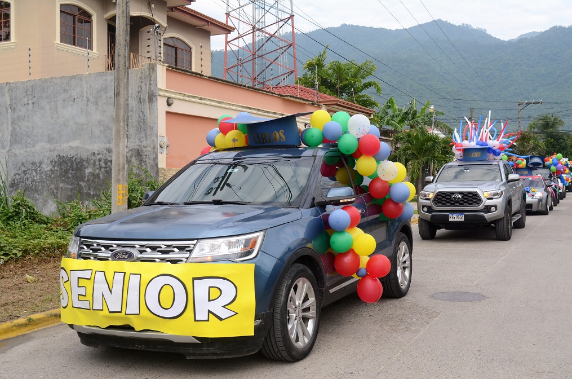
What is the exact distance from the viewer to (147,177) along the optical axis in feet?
51.3

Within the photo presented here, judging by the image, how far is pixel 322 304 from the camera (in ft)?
17.2

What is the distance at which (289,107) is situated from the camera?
878 inches

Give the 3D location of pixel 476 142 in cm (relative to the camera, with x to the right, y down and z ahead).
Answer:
(539, -133, 1625)

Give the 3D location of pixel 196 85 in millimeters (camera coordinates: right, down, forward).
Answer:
(-2695, -3148, 17391)

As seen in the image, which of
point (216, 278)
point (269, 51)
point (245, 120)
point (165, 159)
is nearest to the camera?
point (216, 278)

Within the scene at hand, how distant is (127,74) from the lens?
10.1 metres

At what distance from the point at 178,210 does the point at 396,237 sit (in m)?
3.06

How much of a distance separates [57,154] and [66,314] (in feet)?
44.9

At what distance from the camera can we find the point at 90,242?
4.46 m

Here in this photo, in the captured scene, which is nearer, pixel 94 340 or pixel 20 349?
pixel 94 340

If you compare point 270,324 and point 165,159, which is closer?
point 270,324

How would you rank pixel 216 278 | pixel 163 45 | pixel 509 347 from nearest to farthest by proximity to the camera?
pixel 216 278 → pixel 509 347 → pixel 163 45

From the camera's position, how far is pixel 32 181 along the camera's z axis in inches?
696

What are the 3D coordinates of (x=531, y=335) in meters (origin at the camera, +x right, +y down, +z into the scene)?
(2.36, 1.40, 5.53)

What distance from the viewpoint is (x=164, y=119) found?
1589 centimetres

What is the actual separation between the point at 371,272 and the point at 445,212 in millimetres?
7609

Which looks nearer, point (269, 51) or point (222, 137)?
point (222, 137)

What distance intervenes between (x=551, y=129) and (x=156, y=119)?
66.7 m

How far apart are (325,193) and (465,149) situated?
11499 millimetres

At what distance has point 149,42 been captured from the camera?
24234 mm

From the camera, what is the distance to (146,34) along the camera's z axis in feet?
80.8

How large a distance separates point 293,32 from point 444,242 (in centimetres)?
2721
